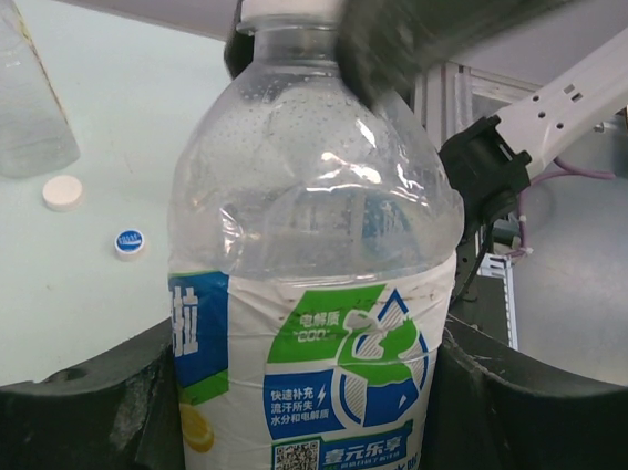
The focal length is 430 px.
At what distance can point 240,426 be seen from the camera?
0.282ft

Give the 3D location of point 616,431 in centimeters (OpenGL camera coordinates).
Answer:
(3.3, -2.2, -4.6)

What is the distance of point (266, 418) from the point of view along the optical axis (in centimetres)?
8.5

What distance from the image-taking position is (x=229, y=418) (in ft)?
0.282

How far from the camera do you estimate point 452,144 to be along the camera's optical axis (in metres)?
0.418

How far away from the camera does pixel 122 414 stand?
0.230 ft

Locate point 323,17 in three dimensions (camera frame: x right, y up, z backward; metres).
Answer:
(0.002, 0.043, -0.086)

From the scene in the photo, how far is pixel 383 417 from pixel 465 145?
36.6cm

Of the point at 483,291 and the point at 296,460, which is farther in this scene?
the point at 483,291

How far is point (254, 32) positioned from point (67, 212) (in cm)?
44.6

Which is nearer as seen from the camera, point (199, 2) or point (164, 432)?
point (164, 432)

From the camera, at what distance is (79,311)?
41.5 cm

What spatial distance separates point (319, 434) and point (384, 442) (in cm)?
1.5

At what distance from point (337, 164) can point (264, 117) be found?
0.72 inches

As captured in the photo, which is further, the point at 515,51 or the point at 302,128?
the point at 515,51

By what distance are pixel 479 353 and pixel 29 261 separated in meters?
0.468

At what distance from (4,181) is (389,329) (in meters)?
0.525

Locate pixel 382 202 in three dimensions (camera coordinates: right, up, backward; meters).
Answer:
(0.013, 0.006, -0.084)

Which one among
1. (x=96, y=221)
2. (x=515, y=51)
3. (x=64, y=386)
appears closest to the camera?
(x=64, y=386)

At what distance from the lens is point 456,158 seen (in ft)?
1.360

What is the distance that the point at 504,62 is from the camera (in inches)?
26.63

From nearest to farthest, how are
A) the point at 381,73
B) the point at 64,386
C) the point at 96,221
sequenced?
the point at 64,386, the point at 381,73, the point at 96,221

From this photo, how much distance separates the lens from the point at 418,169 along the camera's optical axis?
91mm
